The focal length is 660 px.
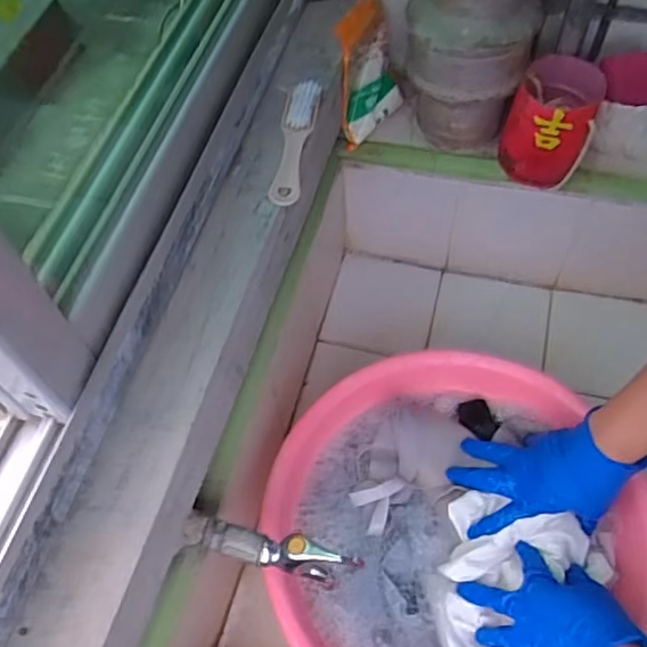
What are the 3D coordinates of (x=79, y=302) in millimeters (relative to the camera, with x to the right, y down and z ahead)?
(-176, -15, 469)

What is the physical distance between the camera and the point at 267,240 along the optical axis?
0.631 metres

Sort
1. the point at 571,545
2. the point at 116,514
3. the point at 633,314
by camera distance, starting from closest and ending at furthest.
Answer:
the point at 116,514 < the point at 571,545 < the point at 633,314

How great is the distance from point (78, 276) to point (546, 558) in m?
0.487

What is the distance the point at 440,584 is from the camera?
2.168 feet

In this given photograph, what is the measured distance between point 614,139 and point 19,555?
75.6cm

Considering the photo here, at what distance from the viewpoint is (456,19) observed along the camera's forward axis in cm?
68.7

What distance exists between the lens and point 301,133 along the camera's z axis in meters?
0.687

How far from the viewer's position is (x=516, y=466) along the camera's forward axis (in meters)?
0.671

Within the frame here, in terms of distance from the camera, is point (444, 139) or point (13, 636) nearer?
point (13, 636)

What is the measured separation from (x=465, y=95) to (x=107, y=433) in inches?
20.74

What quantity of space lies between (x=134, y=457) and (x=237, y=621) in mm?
334

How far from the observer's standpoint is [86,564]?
47.7 centimetres

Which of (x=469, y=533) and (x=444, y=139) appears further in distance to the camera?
(x=444, y=139)

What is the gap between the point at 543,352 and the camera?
36.36 inches

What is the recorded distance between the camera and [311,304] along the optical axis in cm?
97.4

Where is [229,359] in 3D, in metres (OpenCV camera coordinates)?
(-0.085, 0.032, 0.590)

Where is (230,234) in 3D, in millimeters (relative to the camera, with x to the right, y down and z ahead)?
(-89, -86, 630)

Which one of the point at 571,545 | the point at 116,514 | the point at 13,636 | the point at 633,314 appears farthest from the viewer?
the point at 633,314

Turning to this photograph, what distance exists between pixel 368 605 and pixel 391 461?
5.93 inches

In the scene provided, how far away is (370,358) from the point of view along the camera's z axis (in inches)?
36.96

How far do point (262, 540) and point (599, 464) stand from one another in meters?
0.327

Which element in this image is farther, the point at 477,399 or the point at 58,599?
the point at 477,399
